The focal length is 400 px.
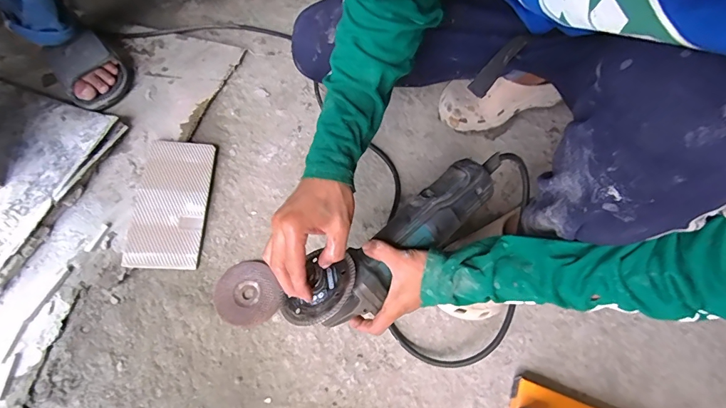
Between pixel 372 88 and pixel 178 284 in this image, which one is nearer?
pixel 372 88

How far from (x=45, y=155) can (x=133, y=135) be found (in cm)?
13.5

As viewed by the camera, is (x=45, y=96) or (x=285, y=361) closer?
(x=285, y=361)

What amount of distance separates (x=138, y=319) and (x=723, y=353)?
2.826 feet

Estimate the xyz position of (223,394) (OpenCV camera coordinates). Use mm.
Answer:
(-190, 259, 544)

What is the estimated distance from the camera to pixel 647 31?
209 millimetres

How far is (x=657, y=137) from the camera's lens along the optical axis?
219 millimetres

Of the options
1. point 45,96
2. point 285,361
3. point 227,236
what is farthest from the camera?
point 45,96

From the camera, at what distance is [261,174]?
69.8 centimetres

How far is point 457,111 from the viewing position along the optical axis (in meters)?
0.722

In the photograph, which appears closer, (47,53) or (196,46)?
(47,53)

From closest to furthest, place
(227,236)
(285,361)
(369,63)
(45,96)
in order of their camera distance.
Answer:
(369,63), (285,361), (227,236), (45,96)

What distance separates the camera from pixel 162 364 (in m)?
0.560

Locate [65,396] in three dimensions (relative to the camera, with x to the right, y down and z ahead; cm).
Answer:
(-39.7, 25.6, 53.2)

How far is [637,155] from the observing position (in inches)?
9.13

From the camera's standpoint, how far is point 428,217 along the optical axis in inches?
18.75

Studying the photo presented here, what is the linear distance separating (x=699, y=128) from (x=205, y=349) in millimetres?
593

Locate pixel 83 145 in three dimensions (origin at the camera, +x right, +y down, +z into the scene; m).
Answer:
(-0.466, -0.097, 0.668)

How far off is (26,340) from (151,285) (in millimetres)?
165

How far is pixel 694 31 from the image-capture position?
0.192 m

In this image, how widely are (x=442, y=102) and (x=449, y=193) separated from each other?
0.319m

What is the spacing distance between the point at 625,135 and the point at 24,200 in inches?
30.81

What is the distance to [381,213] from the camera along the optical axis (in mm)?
667
